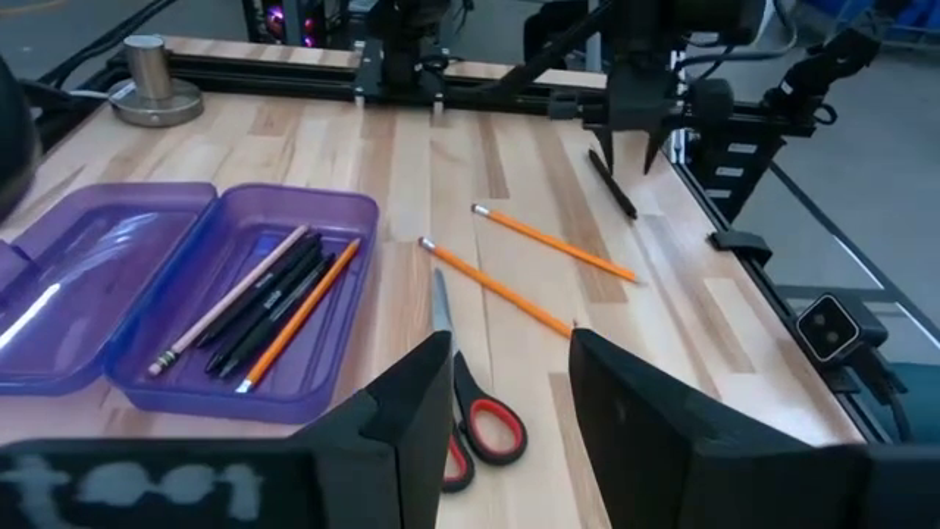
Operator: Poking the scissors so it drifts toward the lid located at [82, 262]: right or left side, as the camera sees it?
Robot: right
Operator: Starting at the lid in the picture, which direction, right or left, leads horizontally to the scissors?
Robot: right
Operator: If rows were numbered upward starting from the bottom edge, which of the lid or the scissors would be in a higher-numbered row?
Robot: the lid
